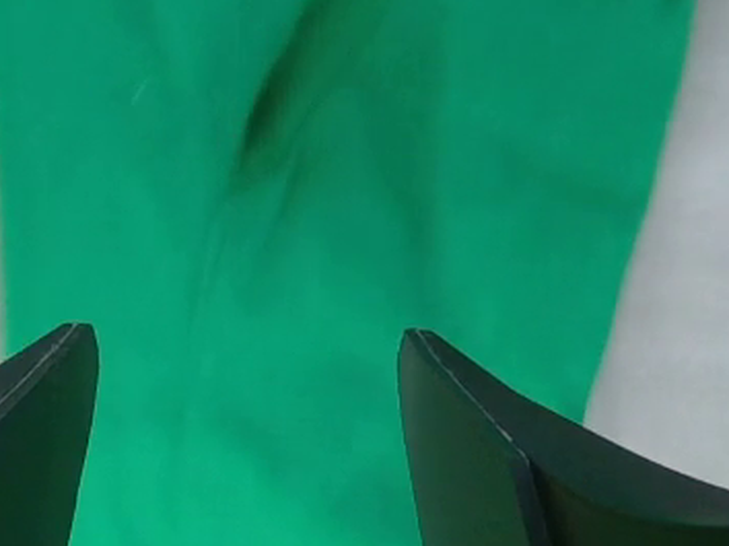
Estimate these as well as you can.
Query: Quick one: depth of pixel (318,196)?
Result: 229 mm.
Query: If you measured straight from pixel (73,202) to pixel (120,66) with a ruler, what would you get?
Result: 46 mm.
Query: What's the camera depth reading for pixel (120,66)?
Result: 229 mm.
Query: How far apart are pixel (449,83) and pixel (410,134) in real space, point to point?
Result: 17 mm.
Query: Please give distance of pixel (112,198) from pixel (557,365).
Result: 139 mm.
Query: What depth does the camera see pixel (410,134) at?
Result: 220 mm.
Query: I'd like the distance from the camera to pixel (557,365).
Result: 231 mm.
Query: Find the distance between pixel (73,202) and the camera.
Result: 243 mm.
